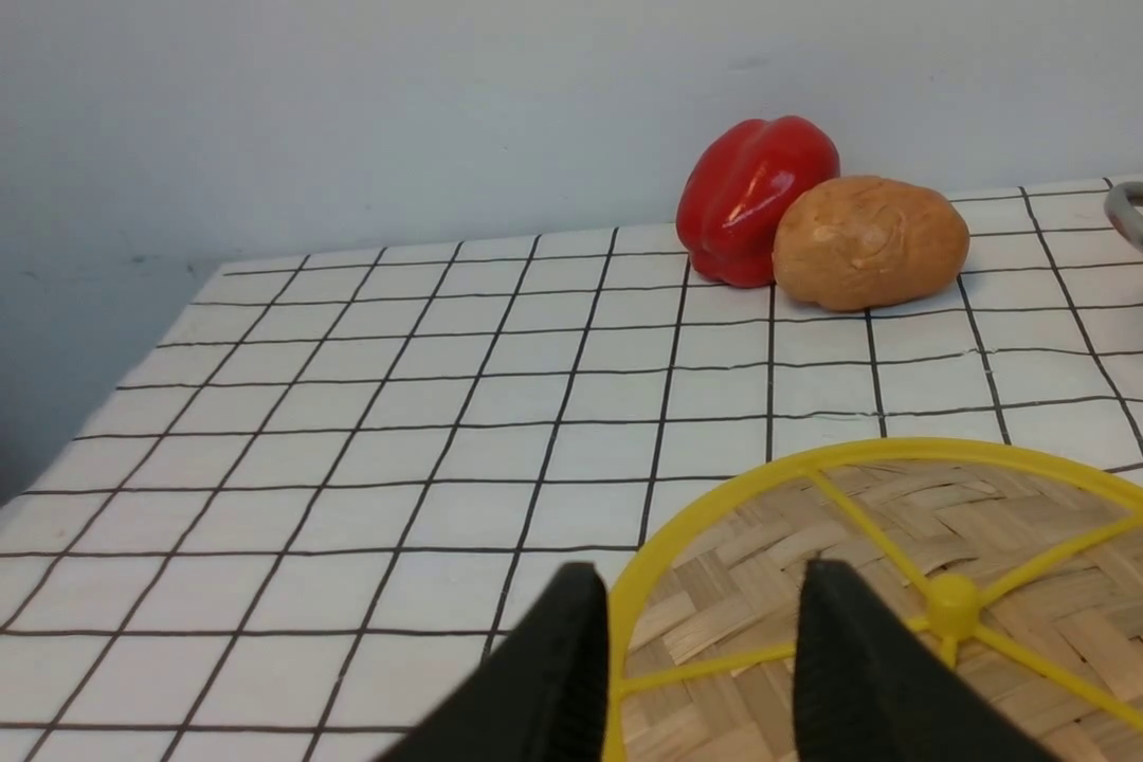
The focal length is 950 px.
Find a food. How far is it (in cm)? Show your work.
Pixel: (872, 234)
Edges: (775, 243), (968, 243)
Span in the image = 968 − 775 = 193 px
Physical span ≈ 8.7 cm
Distance = focal length × physical span ÷ span in the image = 950 × 8.7 ÷ 193 = 42.8 cm
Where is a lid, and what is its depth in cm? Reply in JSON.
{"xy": [1112, 622], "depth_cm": 26.9}
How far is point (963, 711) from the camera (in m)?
0.081
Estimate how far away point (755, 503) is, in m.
0.337
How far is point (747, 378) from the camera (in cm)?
41.5
